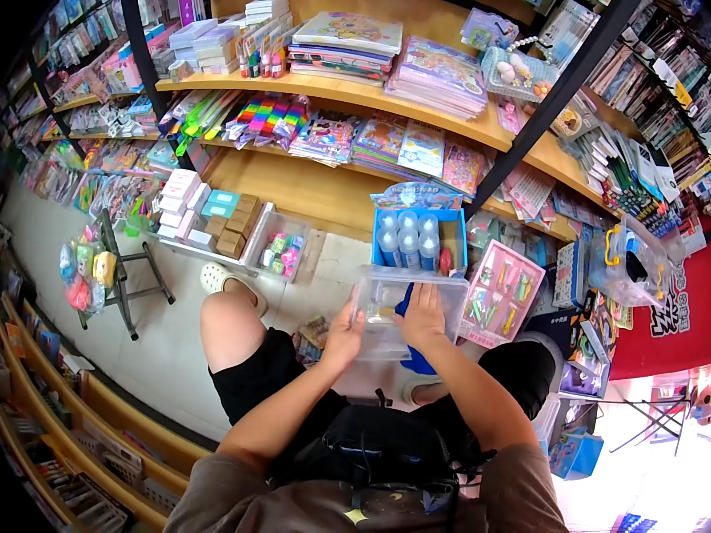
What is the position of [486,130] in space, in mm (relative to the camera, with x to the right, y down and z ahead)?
(261, -279, 460)

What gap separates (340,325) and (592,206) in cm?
93.1

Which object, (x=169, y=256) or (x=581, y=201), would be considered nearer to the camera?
(x=581, y=201)

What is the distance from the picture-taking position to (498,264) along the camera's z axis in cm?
72.7

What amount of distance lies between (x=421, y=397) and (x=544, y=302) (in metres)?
0.520

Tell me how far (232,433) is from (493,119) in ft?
2.493

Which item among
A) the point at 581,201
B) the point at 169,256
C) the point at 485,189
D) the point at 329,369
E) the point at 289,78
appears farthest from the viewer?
the point at 169,256

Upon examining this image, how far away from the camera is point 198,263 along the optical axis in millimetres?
884

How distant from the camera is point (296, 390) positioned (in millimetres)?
353

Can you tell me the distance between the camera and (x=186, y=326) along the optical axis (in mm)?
823

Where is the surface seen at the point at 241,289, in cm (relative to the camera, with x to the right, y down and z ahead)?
(-35.1, 6.9, 78.5)

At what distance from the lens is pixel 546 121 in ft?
1.190

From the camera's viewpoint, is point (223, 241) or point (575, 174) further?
point (223, 241)

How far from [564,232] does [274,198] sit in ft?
3.209

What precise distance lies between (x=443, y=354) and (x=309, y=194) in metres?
0.723

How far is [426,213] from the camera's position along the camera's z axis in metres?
0.677

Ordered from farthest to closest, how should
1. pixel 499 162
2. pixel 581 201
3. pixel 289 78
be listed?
pixel 581 201
pixel 499 162
pixel 289 78

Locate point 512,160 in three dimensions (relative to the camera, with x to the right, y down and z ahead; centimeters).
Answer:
(33.5, -23.2, 48.9)

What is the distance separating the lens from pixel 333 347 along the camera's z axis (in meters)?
0.389

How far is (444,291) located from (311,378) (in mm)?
550

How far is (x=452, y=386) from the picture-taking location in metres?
0.358

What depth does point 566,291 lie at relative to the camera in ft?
2.035

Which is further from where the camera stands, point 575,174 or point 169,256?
point 169,256
